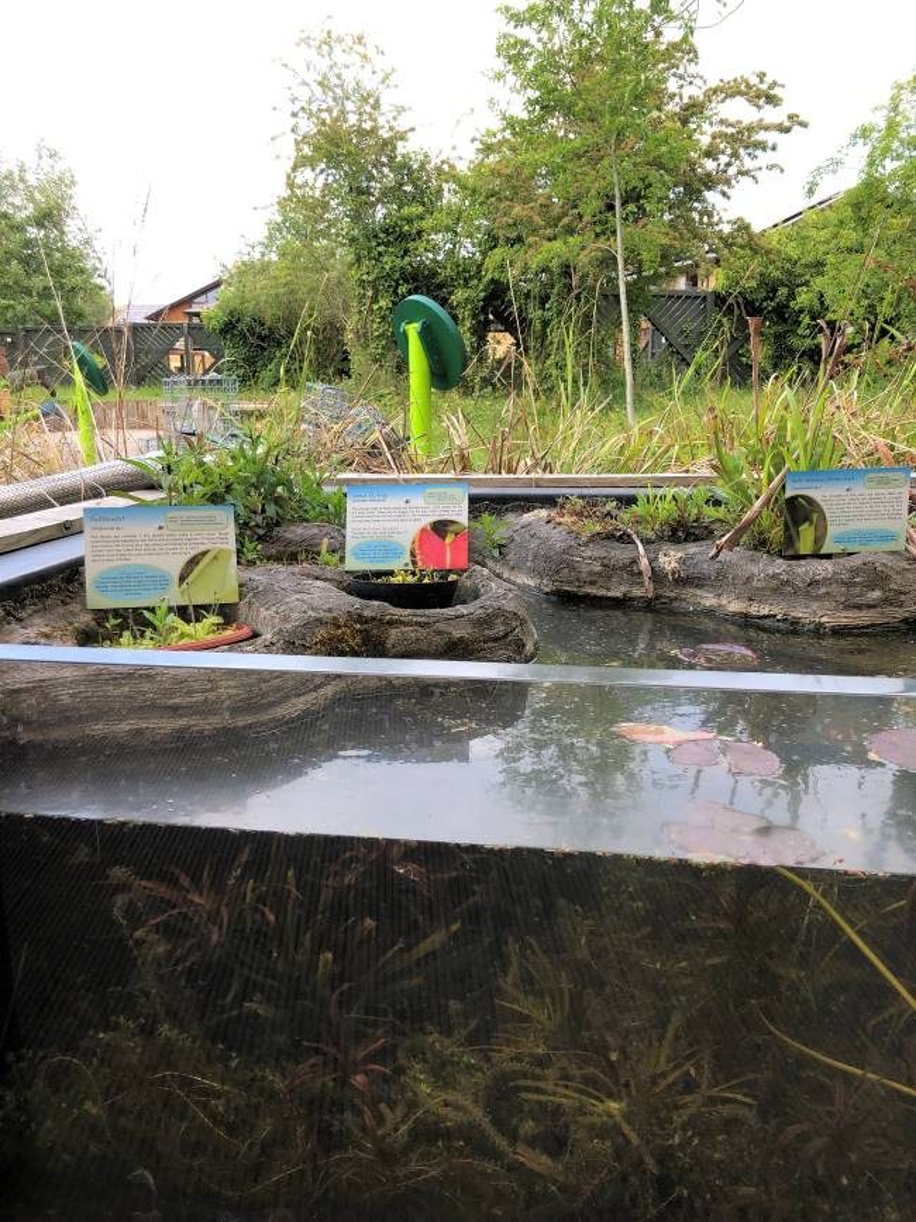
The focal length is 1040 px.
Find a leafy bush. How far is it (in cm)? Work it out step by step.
Pixel: (247, 482)
Edge pixels: (134, 463), (343, 499)
Apparent size = √((343 − 134)² + (499 − 463)²) = 212 px
Real size ≈ 41.2 cm
Depth = focal length × real size / apparent size = 1040 × 41.2 / 212 = 202.1 cm
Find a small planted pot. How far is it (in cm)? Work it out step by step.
Pixel: (406, 591)
Edge pixels: (347, 588), (454, 592)
Apparent size = √((454 − 347)² + (592 − 588)²) = 107 px
Real size ≈ 17.9 cm
Depth = focal length × real size / apparent size = 1040 × 17.9 / 107 = 174.0 cm
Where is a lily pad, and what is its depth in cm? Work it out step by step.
Pixel: (739, 837)
Edge pixels: (665, 825), (820, 852)
Apparent size = √((820 − 665)² + (852 − 825)²) = 157 px
Real size ≈ 13.3 cm
Depth = focal length × real size / apparent size = 1040 × 13.3 / 157 = 88.1 cm
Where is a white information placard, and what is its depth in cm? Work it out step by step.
Pixel: (161, 556)
Edge pixels: (86, 557), (234, 554)
Apparent size = √((234 − 86)² + (557 − 554)²) = 148 px
Real size ≈ 20.7 cm
Depth = focal length × real size / apparent size = 1040 × 20.7 / 148 = 145.5 cm
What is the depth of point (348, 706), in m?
1.025
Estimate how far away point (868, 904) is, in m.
0.869
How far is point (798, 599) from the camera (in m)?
1.898
